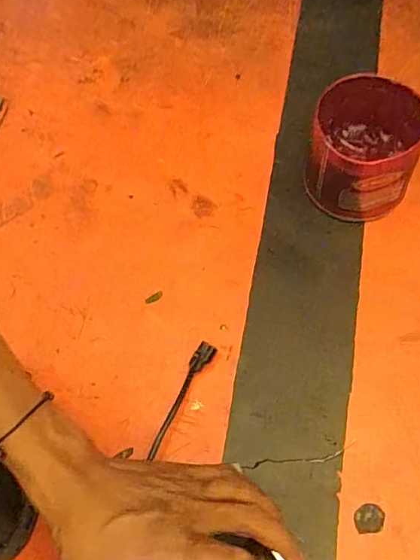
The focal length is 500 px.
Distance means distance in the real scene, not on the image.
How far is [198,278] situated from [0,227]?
0.205 metres

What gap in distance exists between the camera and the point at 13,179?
0.535 meters

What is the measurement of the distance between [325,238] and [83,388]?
26.0 cm

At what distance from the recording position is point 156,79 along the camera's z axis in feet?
1.916

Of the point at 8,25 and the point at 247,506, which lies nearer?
the point at 247,506

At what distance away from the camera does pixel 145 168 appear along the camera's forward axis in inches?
20.92

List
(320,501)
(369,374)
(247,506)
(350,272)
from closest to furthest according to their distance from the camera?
(247,506) < (320,501) < (369,374) < (350,272)

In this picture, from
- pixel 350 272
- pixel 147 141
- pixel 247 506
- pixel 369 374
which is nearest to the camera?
pixel 247 506

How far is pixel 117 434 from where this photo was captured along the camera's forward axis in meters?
0.406

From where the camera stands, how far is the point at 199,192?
508mm

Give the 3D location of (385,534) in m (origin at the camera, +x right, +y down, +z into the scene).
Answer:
(0.131, 0.190, 0.348)

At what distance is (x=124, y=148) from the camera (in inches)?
21.53

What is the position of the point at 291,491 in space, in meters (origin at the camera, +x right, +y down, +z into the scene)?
(0.063, 0.164, 0.370)

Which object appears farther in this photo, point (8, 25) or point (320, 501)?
point (8, 25)

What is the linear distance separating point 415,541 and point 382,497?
0.037 metres

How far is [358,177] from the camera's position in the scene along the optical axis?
0.424 m

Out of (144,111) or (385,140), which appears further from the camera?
(144,111)

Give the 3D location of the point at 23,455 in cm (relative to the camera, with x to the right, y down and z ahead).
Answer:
(-10.4, 9.9, 28.1)

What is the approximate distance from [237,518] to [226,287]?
22.2cm

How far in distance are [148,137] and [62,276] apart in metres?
0.181

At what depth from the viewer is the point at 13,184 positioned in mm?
533

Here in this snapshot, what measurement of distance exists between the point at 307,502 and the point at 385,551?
0.066 m

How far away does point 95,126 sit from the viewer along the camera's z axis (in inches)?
22.38
